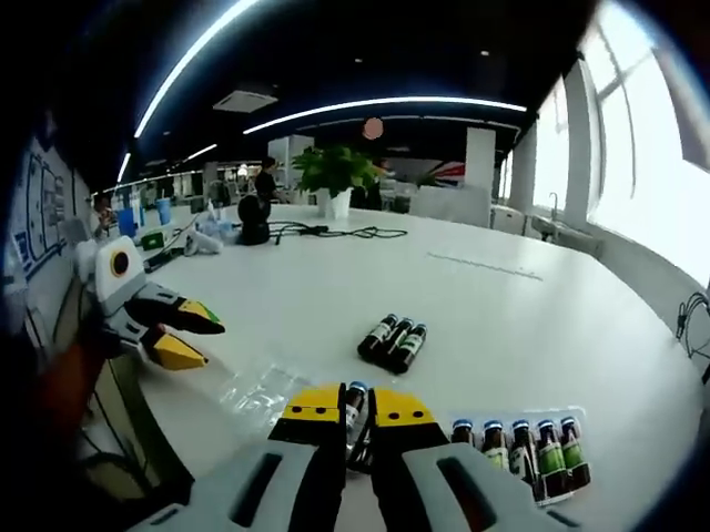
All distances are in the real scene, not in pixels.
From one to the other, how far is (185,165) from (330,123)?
13.828ft

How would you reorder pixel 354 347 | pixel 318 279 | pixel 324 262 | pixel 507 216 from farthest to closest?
pixel 507 216 > pixel 324 262 > pixel 318 279 > pixel 354 347

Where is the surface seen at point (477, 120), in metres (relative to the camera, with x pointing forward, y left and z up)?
(3.997, -2.501, 3.389)

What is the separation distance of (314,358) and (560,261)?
80.1 cm

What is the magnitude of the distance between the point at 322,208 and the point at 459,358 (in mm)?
874

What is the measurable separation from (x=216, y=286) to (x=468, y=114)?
5500 mm

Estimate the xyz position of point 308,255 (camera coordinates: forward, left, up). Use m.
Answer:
(0.505, 0.126, 0.035)

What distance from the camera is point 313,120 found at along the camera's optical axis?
487.7cm

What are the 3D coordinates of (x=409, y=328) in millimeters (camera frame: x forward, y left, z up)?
(246, -48, -63)

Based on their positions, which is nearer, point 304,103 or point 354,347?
point 354,347

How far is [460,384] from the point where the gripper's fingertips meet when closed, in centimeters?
10.7

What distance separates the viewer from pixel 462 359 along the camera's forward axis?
0.216m

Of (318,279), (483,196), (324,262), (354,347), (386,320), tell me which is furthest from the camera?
(483,196)

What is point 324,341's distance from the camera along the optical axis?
0.240m

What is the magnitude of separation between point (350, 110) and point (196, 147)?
4.351m

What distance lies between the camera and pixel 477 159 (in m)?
4.644

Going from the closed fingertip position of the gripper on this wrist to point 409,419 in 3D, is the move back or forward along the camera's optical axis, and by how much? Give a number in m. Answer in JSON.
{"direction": "back", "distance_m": 0.054}

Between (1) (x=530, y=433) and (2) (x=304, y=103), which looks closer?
(1) (x=530, y=433)

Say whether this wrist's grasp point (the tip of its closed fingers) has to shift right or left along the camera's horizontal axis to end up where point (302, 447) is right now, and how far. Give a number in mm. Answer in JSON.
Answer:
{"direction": "left", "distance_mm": 31}

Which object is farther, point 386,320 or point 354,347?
point 386,320

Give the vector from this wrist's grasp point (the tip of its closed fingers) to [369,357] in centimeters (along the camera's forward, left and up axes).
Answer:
(8.8, 0.7, -2.8)

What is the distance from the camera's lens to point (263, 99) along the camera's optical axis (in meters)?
3.037

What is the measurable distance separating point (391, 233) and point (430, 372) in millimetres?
575

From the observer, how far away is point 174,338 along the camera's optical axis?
0.138m

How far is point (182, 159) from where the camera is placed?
175.71 inches

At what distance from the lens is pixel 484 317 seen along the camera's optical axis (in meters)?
0.290

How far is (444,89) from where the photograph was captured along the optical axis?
2909 millimetres
